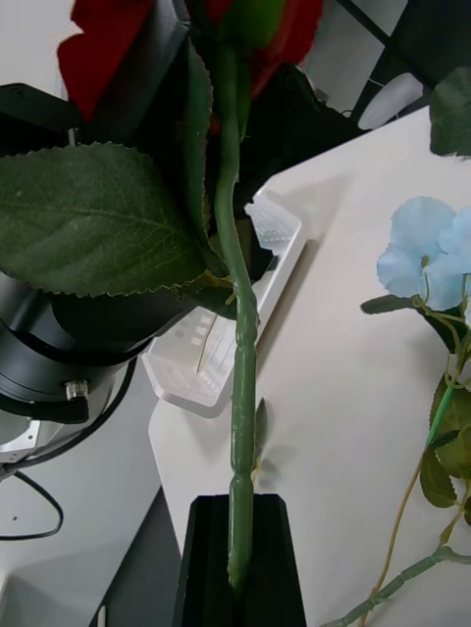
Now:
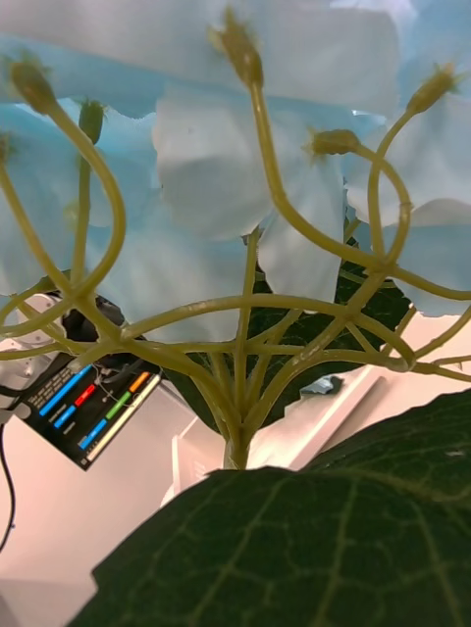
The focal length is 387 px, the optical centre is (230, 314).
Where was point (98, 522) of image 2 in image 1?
[98, 486]
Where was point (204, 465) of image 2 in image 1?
[176, 372]
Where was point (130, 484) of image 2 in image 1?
[118, 443]
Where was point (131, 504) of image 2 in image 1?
[124, 460]
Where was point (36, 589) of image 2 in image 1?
[58, 562]
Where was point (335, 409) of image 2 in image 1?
[274, 277]
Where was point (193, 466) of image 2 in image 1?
[166, 373]
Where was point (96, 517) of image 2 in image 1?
[94, 483]
